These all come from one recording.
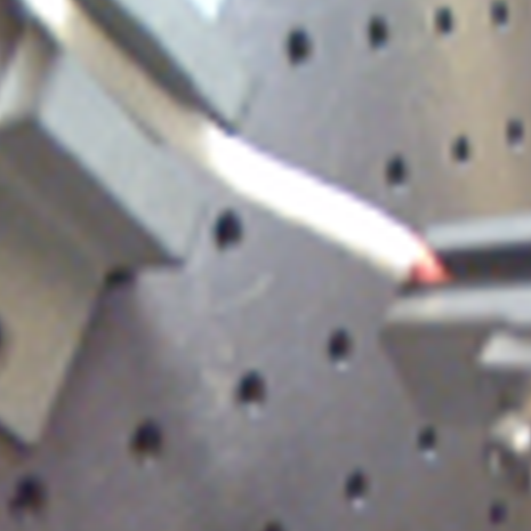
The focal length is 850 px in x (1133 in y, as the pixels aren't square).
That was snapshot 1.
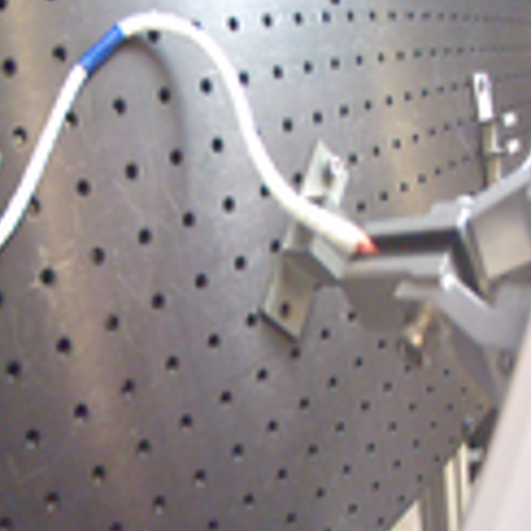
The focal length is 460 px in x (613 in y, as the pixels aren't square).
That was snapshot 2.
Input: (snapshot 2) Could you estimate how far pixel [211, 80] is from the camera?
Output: ~23.4 cm.
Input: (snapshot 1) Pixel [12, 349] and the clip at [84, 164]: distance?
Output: ~3.2 cm.
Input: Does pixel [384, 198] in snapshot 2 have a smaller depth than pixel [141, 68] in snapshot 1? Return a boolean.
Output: False
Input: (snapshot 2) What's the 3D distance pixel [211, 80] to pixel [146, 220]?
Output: ~6.7 cm.
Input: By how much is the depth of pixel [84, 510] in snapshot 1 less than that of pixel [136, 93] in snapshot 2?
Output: 6.6 cm.
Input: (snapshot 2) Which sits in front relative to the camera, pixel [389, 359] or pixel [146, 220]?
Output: Pixel [146, 220].
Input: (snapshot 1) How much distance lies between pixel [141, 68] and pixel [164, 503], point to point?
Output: ~6.1 cm.
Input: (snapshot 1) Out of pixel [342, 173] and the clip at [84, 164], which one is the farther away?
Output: Pixel [342, 173].
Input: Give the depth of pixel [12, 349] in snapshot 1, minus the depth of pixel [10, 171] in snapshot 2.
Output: -4.3 cm.
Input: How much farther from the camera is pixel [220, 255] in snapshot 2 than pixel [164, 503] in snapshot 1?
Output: 8.3 cm.
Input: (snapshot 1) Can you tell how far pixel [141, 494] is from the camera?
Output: ~15.1 cm.
